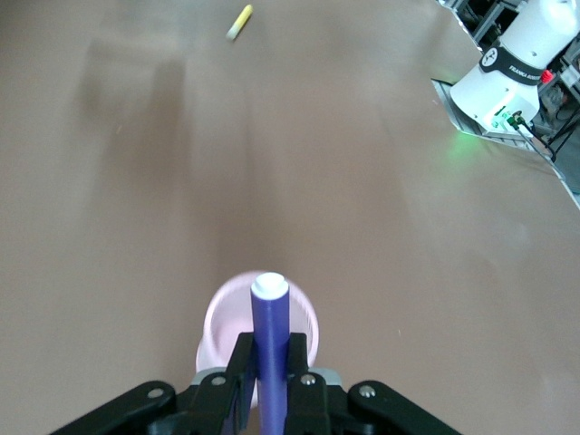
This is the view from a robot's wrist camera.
Guess how far the holder at 223,319 is from the lens.
1) 1140 mm
2) 306 mm
3) 735 mm
4) 474 mm
2)
The purple pen at 270,330 — depth?
1) 33 mm
2) 16 mm
3) 69 mm
4) 146 mm
4)
what depth is the yellow pen at 239,21 at
1) 708 mm
2) 1081 mm
3) 464 mm
1)
How much distance separates the camera from the spot at pixel 319,27?
1) 1361 mm
2) 328 mm
3) 847 mm
4) 527 mm
3)
Depth check: which is nearer the camera, the spot at pixel 64,213 or the spot at pixel 430,35?
1) the spot at pixel 64,213
2) the spot at pixel 430,35
1)
Estimate the camera's range to the spot at pixel 500,273.
1) 339 mm
2) 552 mm
2)
What's the length of the vector from the holder at 223,319 to the spot at pixel 64,213?
1) 455 mm
2) 220 mm
2)
